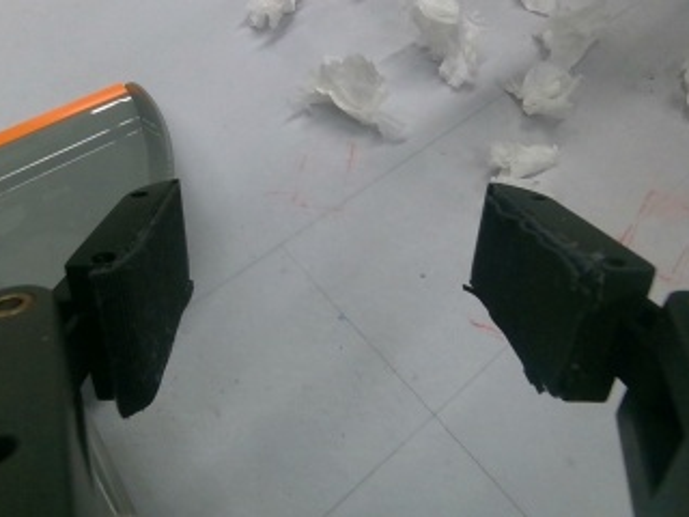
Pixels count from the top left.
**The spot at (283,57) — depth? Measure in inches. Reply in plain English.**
The spot at (283,57) lies at roughly 10.5 inches from the camera.

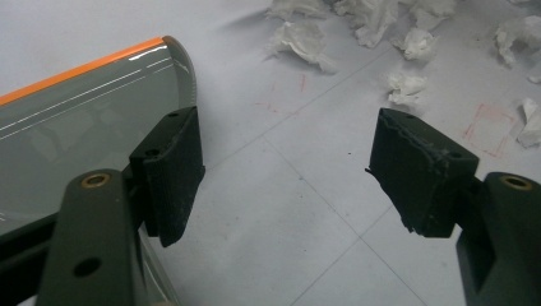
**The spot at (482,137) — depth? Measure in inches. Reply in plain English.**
The spot at (482,137) lies at roughly 7.9 inches from the camera.

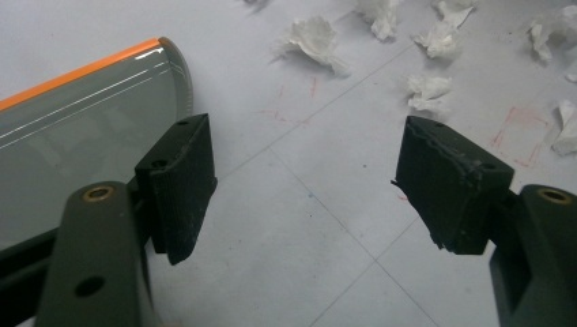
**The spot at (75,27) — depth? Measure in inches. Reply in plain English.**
The spot at (75,27) lies at roughly 9.6 inches from the camera.

